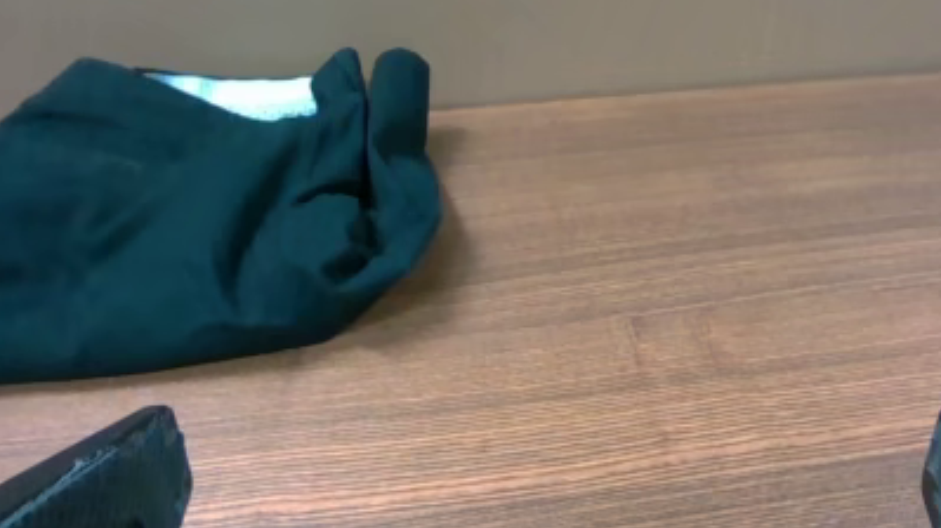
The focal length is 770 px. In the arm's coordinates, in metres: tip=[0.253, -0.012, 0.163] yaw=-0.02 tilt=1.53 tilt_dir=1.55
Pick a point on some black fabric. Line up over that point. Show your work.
Black fabric: pixel (154, 232)
Going straight down, the gripper lands: below the image
Offset right in the image: about -0.215 m
Offset up in the image: about 0.269 m
Image right, in the arm's axes = (cos(yaw), sin(yaw)) = (cos(-0.02), sin(-0.02)) = (1.000, -0.020)
Image up, in the arm's axes = (-sin(yaw), cos(yaw)) = (0.020, 1.000)
Move = offset right * image right + offset up * image up = -0.215 * (1.000, -0.020) + 0.269 * (0.020, 1.000) = (-0.210, 0.273) m
Goal = tip + move = (0.253, -0.012) + (-0.210, 0.273) = (0.043, 0.261) m
Length of the move = sqrt((-0.210)^2 + 0.273^2) = 0.344 m
Lined up before the move (within 0.02 m)? 0.344 >= 0.02, so no
